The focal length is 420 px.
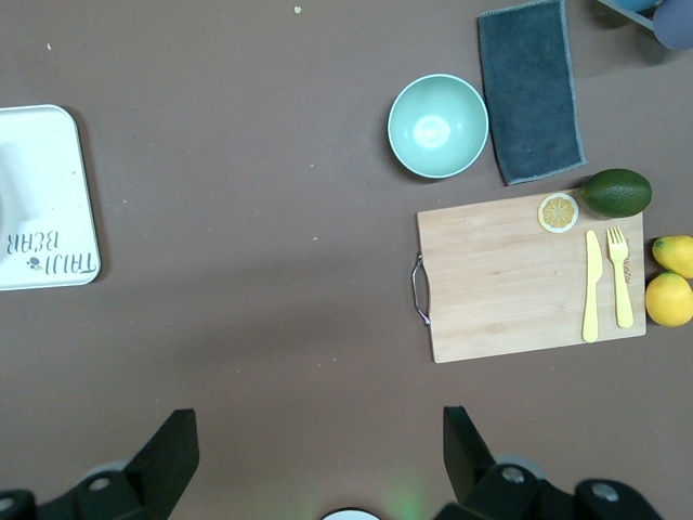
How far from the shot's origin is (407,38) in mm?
584

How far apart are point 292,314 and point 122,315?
27.1 centimetres

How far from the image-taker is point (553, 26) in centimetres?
57.5

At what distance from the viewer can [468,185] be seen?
2.029ft

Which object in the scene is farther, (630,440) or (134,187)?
(630,440)

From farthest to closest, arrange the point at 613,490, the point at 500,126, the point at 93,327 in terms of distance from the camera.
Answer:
the point at 93,327 → the point at 500,126 → the point at 613,490

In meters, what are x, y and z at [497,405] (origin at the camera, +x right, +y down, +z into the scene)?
(0.241, 0.234, 0.677)

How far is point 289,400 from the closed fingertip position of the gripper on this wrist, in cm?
55.1

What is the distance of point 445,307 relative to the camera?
0.643 metres

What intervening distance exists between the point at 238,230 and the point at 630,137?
59.2 cm

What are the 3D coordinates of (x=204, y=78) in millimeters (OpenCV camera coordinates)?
(-208, -263, 597)

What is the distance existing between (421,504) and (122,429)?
52.1 centimetres

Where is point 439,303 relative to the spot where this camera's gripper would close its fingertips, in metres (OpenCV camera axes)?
(0.149, 0.005, 0.478)

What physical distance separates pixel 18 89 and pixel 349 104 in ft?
1.576

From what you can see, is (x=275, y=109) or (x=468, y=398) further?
(x=468, y=398)

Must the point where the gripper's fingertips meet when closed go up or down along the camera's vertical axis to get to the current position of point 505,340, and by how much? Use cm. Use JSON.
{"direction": "down", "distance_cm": 6.3}

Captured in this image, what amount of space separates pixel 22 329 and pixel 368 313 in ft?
1.827

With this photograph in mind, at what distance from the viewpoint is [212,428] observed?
69.3cm

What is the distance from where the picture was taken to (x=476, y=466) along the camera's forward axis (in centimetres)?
11.2

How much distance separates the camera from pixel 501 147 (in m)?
0.606

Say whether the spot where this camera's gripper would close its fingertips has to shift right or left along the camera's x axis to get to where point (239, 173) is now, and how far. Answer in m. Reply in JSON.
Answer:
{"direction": "left", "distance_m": 0.151}

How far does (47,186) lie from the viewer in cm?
62.4

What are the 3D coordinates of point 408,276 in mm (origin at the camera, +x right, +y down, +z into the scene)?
(91, 23, 642)

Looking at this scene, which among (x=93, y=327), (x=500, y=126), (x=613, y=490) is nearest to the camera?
(x=613, y=490)

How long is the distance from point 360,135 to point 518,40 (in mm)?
255

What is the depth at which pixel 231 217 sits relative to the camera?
631 millimetres

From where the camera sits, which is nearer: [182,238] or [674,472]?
[182,238]
